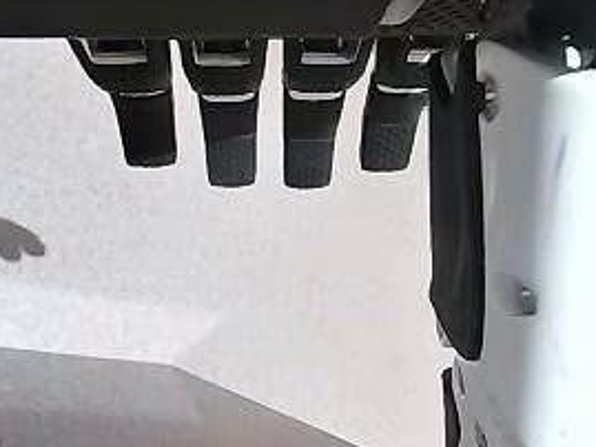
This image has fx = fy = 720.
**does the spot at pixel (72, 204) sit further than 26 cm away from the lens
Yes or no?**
yes

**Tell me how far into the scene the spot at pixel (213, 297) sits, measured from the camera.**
70.3 cm

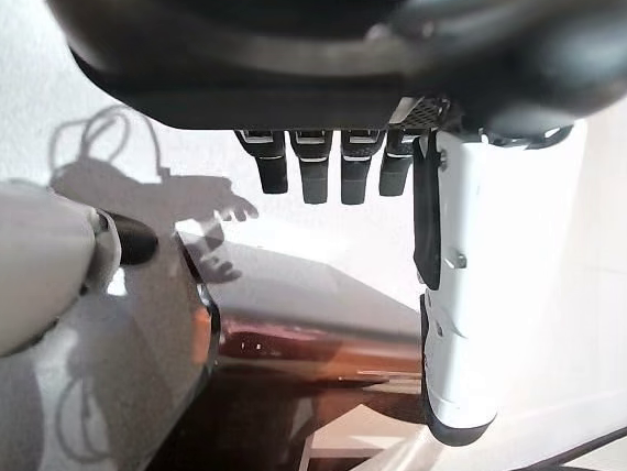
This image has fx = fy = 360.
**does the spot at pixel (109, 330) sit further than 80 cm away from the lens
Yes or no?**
no

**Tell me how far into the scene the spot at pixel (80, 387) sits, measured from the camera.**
49.5 cm

